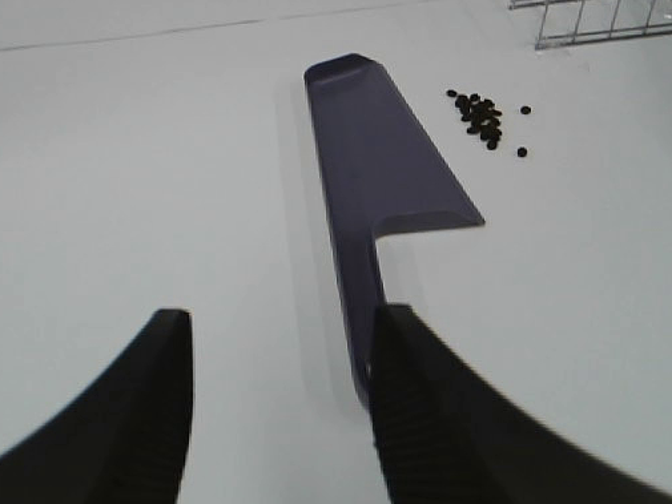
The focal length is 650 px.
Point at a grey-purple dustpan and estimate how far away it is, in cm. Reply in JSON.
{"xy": [379, 150], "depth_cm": 42.2}
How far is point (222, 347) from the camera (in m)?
0.35
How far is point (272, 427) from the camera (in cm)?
32.1
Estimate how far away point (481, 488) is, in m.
0.07
